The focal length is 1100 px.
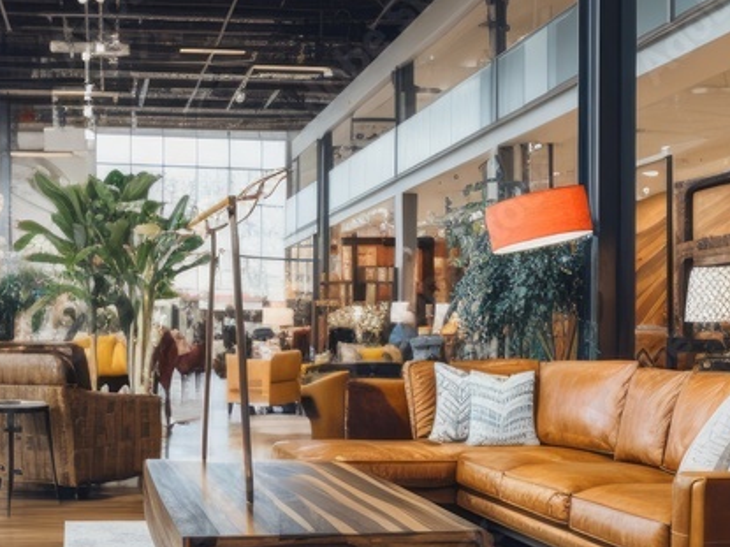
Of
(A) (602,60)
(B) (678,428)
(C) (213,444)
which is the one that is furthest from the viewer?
(C) (213,444)

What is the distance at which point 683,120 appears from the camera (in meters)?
13.4

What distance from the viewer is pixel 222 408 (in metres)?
13.5

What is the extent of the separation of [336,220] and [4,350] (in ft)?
54.1

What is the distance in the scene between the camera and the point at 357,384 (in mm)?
5804

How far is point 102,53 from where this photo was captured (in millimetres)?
13433

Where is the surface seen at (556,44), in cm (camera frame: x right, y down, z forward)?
(204, -245, 1224)

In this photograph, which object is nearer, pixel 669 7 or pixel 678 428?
pixel 678 428

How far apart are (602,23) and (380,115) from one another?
15.2m

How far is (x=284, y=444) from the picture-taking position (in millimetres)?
5572

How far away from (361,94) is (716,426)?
16.7m

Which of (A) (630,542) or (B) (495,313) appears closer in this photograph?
(A) (630,542)

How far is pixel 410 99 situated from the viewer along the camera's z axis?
18234mm

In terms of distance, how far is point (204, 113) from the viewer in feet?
82.3

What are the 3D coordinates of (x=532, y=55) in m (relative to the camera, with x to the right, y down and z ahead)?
(1.87, -2.48, 12.90)

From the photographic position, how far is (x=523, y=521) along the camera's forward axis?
4.56m

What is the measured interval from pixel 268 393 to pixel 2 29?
9.88m

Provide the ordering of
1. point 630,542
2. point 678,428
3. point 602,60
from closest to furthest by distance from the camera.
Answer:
point 630,542 → point 678,428 → point 602,60

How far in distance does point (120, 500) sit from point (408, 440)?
1826mm

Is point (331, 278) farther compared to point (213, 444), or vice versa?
point (331, 278)

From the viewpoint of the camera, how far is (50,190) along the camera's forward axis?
26.0 feet

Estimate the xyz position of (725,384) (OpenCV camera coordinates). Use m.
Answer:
(1.44, 0.45, 4.58)

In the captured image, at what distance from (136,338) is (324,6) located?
10.1m
